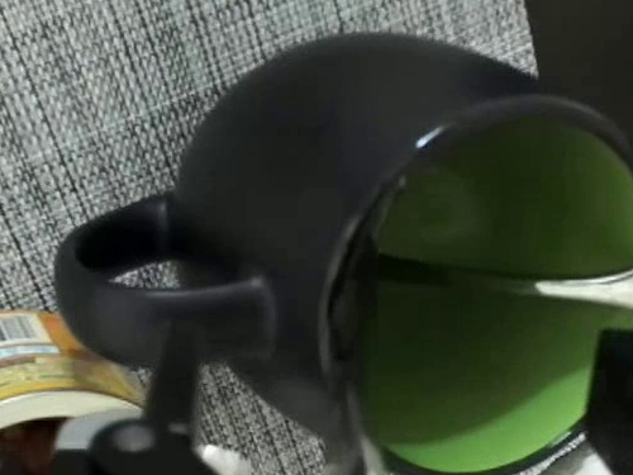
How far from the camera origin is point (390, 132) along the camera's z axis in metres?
0.183

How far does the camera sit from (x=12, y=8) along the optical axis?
0.786 ft

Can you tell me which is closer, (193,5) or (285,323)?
(285,323)

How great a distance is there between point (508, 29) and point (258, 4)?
9.0 cm

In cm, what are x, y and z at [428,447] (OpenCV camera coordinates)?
(2.3, 4.5, 19.8)

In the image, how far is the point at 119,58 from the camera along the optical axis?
256mm

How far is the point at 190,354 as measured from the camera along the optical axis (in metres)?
0.147

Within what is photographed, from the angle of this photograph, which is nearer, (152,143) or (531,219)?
(531,219)

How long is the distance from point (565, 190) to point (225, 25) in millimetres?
110

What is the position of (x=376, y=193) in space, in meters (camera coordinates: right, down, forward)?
(0.011, -0.008, 0.176)

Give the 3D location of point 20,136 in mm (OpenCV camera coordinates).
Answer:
(-81, -28, 249)

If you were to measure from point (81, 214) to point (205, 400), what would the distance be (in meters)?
0.077

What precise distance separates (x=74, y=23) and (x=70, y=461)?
0.520 ft

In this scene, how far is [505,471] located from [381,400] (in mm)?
33

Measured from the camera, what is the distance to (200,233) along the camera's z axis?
0.222m

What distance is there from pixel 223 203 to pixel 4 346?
0.072 m

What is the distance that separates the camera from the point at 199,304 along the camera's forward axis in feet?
0.639

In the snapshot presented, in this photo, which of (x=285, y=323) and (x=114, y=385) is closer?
(x=285, y=323)

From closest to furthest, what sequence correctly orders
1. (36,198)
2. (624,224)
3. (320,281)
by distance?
(320,281)
(624,224)
(36,198)

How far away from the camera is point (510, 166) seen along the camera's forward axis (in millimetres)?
215

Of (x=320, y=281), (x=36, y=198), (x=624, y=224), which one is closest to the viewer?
(x=320, y=281)

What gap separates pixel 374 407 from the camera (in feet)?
0.639

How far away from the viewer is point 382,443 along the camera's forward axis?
0.190 metres
